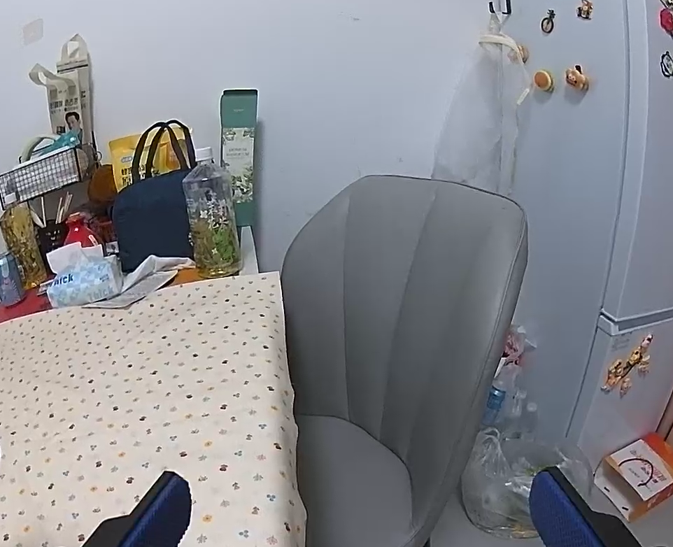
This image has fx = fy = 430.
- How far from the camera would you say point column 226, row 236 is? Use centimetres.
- I'd say 74.9 cm.
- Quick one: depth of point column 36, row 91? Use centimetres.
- Approximately 88.0 cm.
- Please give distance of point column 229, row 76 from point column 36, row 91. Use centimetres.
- It comes to 54.6 cm.
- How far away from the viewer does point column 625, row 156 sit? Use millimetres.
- Estimated at 743 mm.
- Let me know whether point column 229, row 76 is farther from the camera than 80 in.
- no
